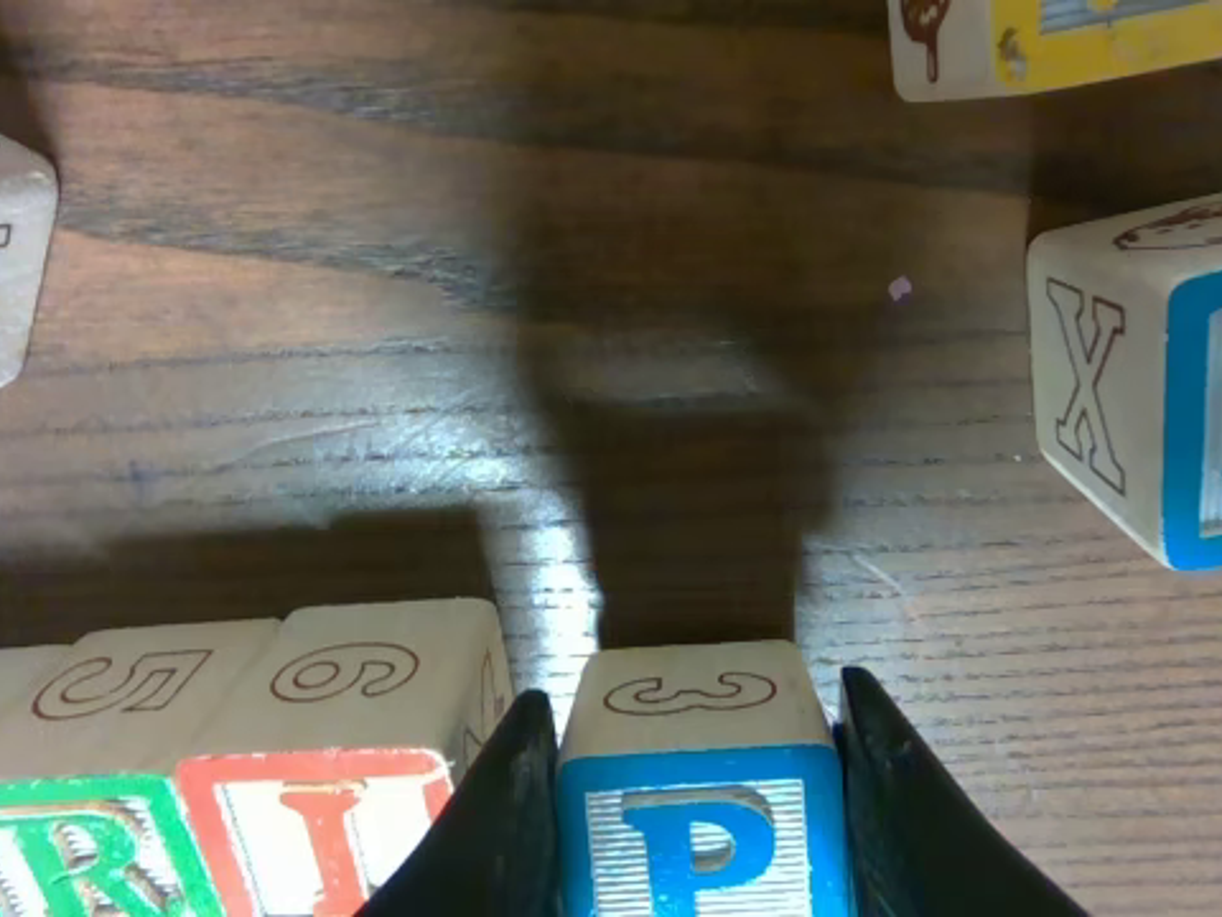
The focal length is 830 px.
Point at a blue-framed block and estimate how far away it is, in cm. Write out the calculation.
Location: (698, 829)
Edge pixels: (562, 844), (845, 829)
Span in pixels = sqrt((845 - 562)**2 + (844 - 829)**2) = 283 px
Physical span ~ 3.0 cm
Depth = focal length * physical span / span in pixels = 830 * 3.0 / 283 = 8.8 cm
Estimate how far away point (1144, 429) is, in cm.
7.9
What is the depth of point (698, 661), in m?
0.107
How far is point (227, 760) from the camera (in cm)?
8.9
